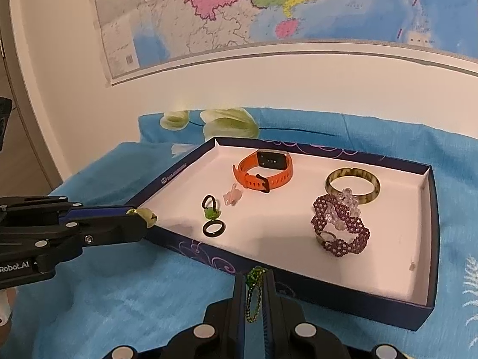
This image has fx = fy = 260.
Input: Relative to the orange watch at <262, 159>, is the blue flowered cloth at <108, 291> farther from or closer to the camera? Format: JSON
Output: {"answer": "closer"}
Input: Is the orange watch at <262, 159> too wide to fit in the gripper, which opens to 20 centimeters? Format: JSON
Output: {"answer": false}
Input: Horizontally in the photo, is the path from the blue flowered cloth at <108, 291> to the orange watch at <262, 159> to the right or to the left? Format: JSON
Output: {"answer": "right"}
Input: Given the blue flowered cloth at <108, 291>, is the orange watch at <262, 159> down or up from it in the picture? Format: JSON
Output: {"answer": "up"}
